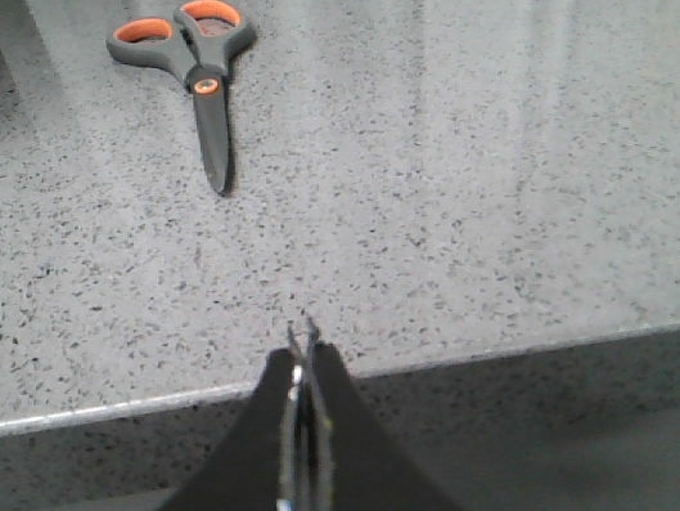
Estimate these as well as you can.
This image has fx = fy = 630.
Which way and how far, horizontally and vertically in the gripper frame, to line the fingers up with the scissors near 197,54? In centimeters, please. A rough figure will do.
5 cm to the left and 4 cm up
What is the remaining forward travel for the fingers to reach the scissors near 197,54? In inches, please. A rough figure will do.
9 in
